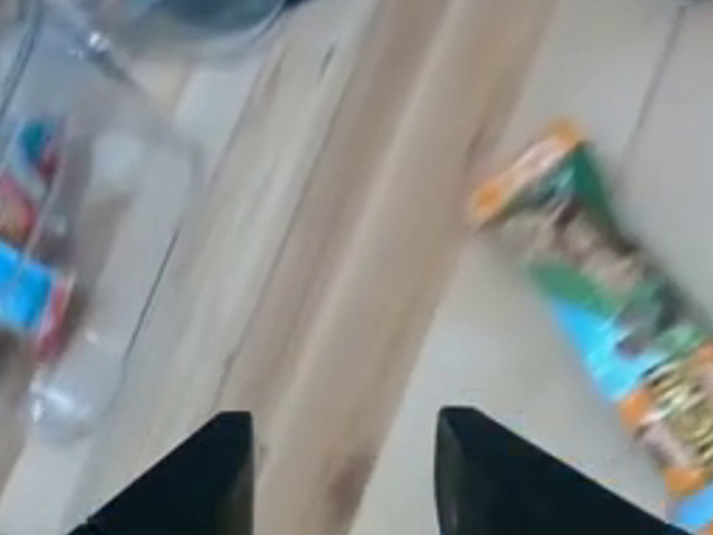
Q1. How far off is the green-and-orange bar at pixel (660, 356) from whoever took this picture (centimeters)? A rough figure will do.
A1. 24 cm

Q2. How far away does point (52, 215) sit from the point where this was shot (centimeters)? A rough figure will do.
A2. 44 cm

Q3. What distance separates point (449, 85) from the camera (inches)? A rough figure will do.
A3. 13 in

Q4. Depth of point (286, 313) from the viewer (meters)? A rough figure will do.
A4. 0.34 m

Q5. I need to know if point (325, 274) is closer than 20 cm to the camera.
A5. no

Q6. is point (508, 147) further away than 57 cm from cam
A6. no

